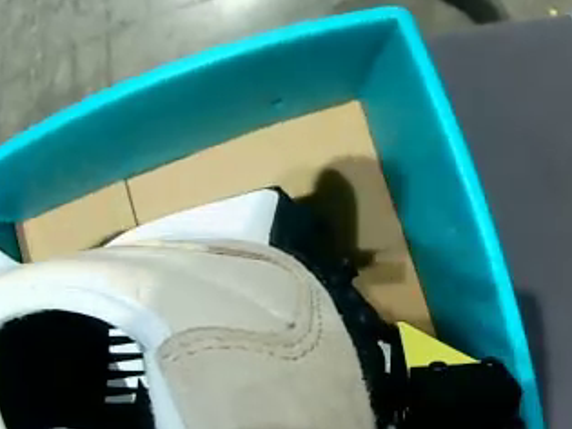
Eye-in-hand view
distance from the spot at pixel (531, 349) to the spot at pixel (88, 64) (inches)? 56.2
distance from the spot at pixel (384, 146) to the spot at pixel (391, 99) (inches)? 2.2
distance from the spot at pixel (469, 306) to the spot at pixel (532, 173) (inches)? 7.4
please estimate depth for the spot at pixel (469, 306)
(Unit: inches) 8.1
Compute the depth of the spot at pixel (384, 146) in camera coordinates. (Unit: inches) 10.9
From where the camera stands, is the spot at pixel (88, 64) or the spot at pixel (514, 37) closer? spot at pixel (514, 37)
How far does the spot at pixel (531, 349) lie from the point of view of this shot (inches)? 11.9
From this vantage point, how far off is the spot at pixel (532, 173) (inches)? 12.1
